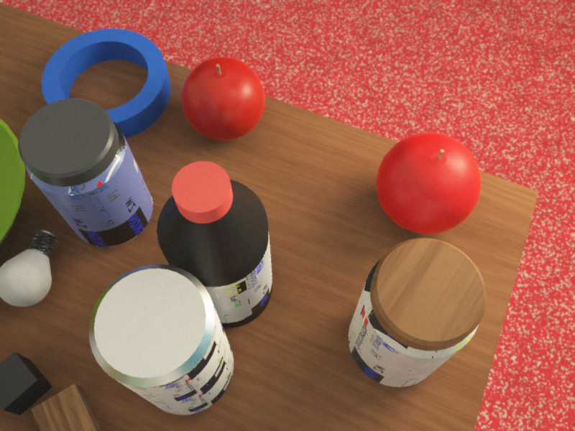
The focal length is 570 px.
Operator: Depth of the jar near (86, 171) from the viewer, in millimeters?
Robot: ~351mm.
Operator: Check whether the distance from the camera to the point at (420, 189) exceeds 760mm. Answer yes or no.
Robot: No.
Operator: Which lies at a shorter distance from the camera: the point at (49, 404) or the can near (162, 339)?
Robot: The can near (162, 339).
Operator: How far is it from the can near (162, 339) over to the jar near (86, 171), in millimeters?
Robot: ~124mm.
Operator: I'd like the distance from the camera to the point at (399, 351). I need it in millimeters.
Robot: ~311mm.
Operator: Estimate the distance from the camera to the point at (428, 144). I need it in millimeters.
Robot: ~406mm.
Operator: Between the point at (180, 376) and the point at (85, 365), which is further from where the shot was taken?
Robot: The point at (85, 365).
